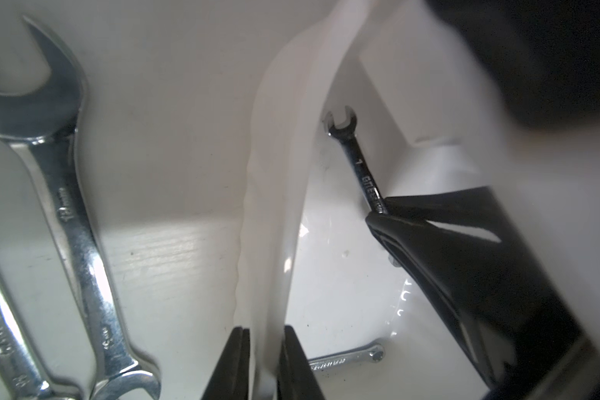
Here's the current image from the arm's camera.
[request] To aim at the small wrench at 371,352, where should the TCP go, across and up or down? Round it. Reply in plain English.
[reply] Just 8 centimeters right and 10 centimeters down.
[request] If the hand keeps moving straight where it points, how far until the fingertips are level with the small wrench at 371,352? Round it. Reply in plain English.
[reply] About 6 centimeters.
